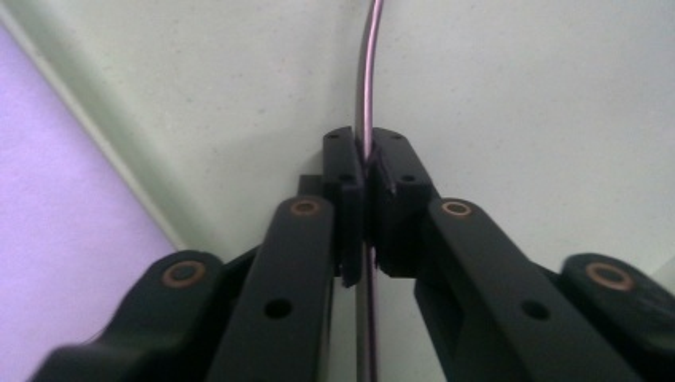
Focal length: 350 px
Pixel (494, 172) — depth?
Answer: 119 millimetres
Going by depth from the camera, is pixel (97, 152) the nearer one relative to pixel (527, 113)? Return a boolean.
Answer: true
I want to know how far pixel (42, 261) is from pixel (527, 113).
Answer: 158 millimetres
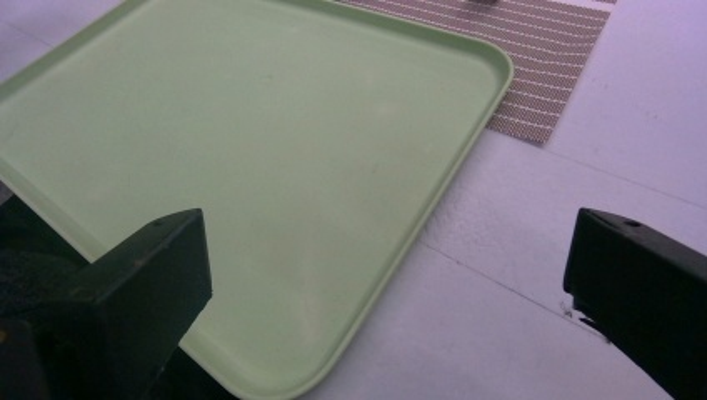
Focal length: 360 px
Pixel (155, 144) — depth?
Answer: 266 millimetres
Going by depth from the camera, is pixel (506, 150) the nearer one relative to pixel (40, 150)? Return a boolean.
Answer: true
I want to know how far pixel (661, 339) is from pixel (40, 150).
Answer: 372 millimetres
